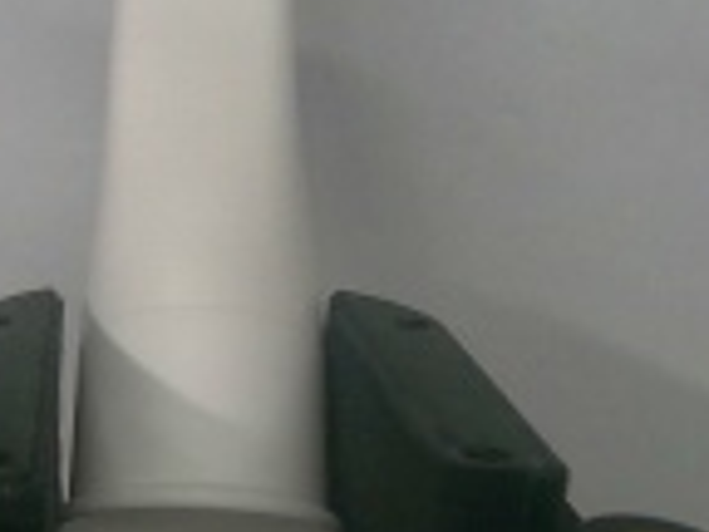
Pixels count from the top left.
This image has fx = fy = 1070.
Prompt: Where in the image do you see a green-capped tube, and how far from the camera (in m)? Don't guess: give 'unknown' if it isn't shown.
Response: unknown

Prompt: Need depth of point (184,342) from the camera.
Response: 0.083 meters.

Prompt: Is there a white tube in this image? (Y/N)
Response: Y.

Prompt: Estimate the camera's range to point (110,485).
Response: 0.084 meters.

